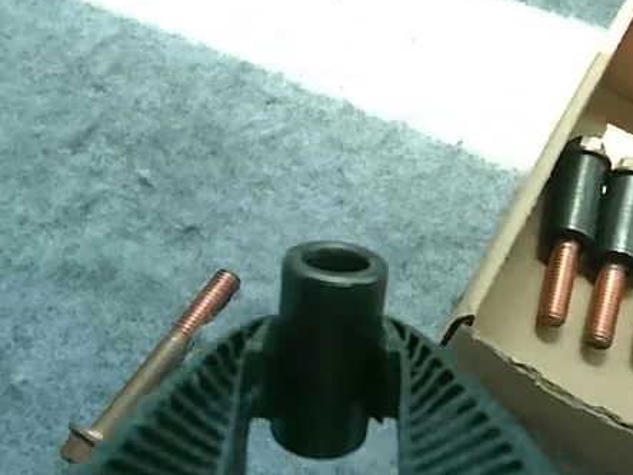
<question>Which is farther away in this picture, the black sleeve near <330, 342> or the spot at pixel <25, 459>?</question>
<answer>the spot at pixel <25, 459></answer>
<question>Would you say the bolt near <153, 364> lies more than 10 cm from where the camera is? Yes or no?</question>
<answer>yes</answer>
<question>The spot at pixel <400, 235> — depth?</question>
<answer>~24 cm</answer>
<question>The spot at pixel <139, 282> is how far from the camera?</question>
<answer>~23 cm</answer>
